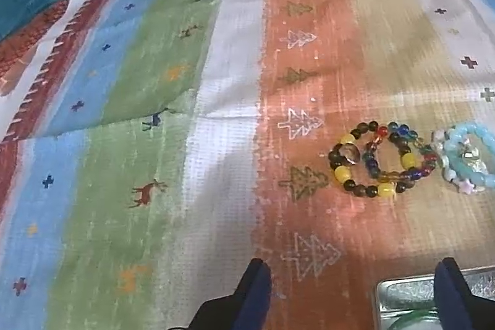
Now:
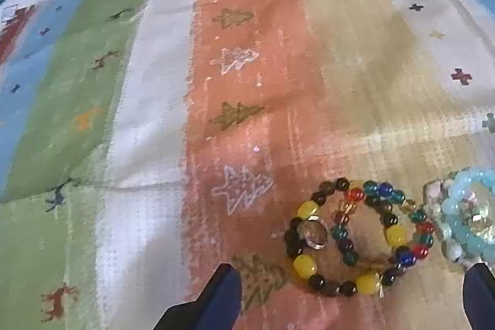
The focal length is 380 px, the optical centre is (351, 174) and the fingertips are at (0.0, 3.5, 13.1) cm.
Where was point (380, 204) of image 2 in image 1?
[399, 140]
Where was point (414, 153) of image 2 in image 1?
[427, 110]
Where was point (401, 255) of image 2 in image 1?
[411, 171]
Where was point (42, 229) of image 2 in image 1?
[138, 143]
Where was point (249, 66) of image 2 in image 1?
[309, 44]
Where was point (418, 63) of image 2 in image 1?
[436, 50]
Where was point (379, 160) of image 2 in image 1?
[401, 113]
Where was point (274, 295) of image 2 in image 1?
[318, 191]
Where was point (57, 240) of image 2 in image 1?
[151, 151]
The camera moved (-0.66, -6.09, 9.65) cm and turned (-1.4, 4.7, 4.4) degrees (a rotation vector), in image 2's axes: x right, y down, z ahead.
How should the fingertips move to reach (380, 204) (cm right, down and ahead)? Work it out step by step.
Match in image 1: (399, 140)
Lens distortion: small
With the camera's turn undone = (399, 140) rotated by (1.4, -4.7, -4.4) degrees = (365, 129)
Disparity in y = 129 - 204 = -75 px
Pixels from centre = 129 - 174 = -45 px
Depth = (focal length * move down - pixels from centre * move ahead) / disparity = (380 * (-6.09) - (-45) * 9.65) / (-75) = (-2314.2 - (-434.25)) / (-75) = -1879.95 / (-75) = 25.1 cm
Right of the camera = (x - centre x) * depth / focal length = (380 - 351) * 25.1 / 380 = 1.9 cm
Down from the camera = (y - centre y) * depth / focal length = (204 - 174) * 25.1 / 380 = 2.0 cm
Offset = (right, down, depth) - fingertips = (1.9, 2.0, 25.1) - (0.0, 3.5, 13.1) = (1.9, -1.5, 12.0) cm
Between the fingers? no
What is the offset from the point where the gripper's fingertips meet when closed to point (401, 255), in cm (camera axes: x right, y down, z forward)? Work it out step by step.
Match in image 1: (411, 171)
Lens distortion: small
With the camera's turn undone = (411, 171) rotated by (1.4, -4.7, -4.4) degrees = (379, 158)
Disparity in y = 158 - 255 = -97 px
Pixels from centre = 158 - 174 = -16 px
Depth = (focal length * move down - pixels from centre * move ahead) / disparity = (380 * (-6.09) - (-16) * 9.65) / (-97) = (-2314.2 - (-154.4)) / (-97) = -2159.8 / (-97) = 22.3 cm
Right of the camera ~ 3.0 cm
Down from the camera ~ 4.9 cm
Offset = (right, down, depth) - fingertips = (3.0, 4.9, 22.3) - (0.0, 3.5, 13.1) = (3.0, 1.4, 9.2) cm
Between the fingers? no
